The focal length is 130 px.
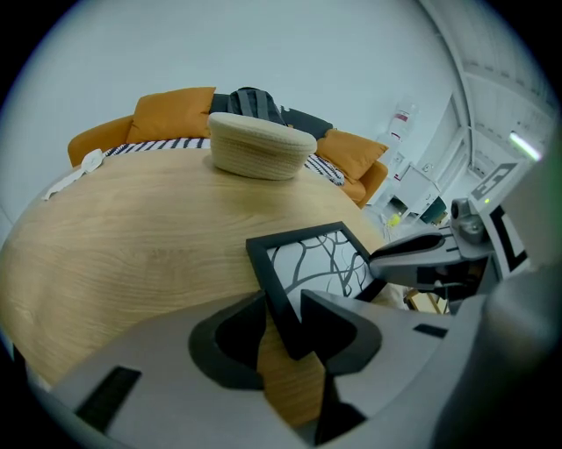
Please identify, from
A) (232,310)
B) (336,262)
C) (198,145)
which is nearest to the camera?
(232,310)

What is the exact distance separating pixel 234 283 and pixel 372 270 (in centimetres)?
15.2

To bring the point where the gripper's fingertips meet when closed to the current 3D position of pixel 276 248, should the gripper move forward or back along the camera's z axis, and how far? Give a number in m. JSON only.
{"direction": "forward", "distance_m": 0.030}

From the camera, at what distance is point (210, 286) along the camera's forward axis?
9.9cm

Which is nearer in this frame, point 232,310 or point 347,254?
point 232,310

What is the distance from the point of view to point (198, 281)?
0.099 meters

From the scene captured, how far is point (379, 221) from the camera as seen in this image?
1.342 meters

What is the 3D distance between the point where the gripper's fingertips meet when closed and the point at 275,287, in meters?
0.016

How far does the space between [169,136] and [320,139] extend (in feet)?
3.350

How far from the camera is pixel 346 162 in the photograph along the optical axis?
0.731 metres

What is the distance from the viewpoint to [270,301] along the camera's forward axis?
10.3 cm

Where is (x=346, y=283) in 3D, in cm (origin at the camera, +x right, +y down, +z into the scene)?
(7.2, 6.4, 12.9)

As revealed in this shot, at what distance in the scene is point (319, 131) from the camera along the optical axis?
3.054 feet

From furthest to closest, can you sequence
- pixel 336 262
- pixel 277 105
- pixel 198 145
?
pixel 277 105
pixel 198 145
pixel 336 262

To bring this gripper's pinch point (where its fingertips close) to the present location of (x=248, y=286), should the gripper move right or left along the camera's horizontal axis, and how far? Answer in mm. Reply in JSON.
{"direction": "left", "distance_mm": 37}

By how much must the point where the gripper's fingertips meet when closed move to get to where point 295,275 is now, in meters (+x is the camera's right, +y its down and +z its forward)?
(0.006, -0.005, 0.013)

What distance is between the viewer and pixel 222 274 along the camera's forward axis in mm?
110

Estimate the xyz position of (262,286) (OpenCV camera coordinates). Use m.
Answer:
(-0.015, 0.053, 0.109)

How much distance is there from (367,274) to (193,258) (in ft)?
0.648

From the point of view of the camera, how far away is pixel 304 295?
9.6 cm

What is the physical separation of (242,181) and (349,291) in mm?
234

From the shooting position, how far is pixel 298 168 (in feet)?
0.855

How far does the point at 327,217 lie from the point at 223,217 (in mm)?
163

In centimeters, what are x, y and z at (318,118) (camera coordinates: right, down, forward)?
(31.3, -89.0, 90.3)

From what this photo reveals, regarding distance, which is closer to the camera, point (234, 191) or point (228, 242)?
point (228, 242)

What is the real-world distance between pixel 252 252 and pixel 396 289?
0.682 feet

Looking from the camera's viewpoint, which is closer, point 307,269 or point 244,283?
point 244,283
